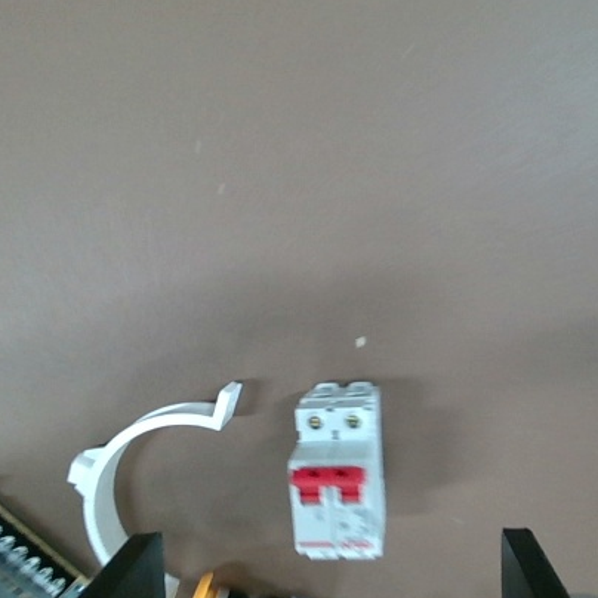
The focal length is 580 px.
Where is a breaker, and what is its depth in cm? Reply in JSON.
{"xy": [335, 464], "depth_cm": 24.8}
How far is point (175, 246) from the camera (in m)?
0.30
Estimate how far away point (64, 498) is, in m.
0.33
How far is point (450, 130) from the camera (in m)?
0.28
